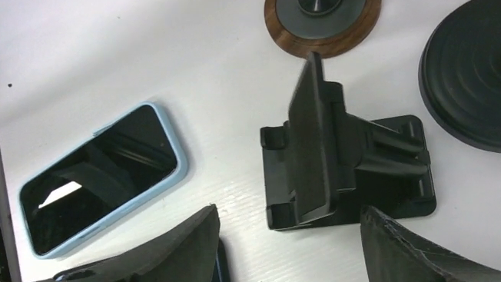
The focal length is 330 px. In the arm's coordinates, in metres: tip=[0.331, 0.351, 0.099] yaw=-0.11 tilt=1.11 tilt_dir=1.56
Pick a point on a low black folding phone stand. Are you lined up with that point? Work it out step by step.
Low black folding phone stand: pixel (345, 162)
Going straight down, the gripper lands at: (298, 216)
Error right in the image ≈ 0.026 m
Error up in the image ≈ 0.019 m
Image right, in the arm's axes = (cos(yaw), sin(yaw)) = (cos(-0.11), sin(-0.11)) = (0.994, -0.110)
Image up, in the arm's axes = (-sin(yaw), cos(yaw)) = (0.110, 0.994)
Move = error right × image right + error up × image up = 0.026 × (0.994, -0.110) + 0.019 × (0.110, 0.994) = (0.028, 0.016) m
Goal = tip + move = (0.331, 0.351) + (0.028, 0.016) = (0.359, 0.367) m
Length of the move = √(0.028² + 0.016²) = 0.032 m
Lined up (within 0.02 m)? 0.032 ≥ 0.02, so no
